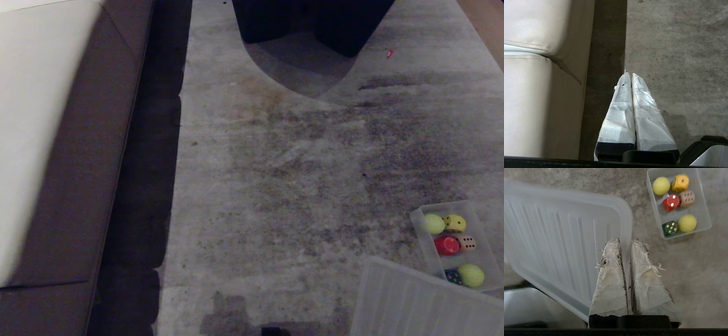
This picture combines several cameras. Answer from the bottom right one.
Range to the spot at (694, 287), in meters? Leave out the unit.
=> 0.634
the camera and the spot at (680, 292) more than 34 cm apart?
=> yes
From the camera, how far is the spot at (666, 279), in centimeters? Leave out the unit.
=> 63.4
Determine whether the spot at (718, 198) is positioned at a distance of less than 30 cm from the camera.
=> no
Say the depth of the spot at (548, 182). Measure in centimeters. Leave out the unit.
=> 64.8
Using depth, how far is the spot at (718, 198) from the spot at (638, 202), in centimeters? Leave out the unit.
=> 33.3
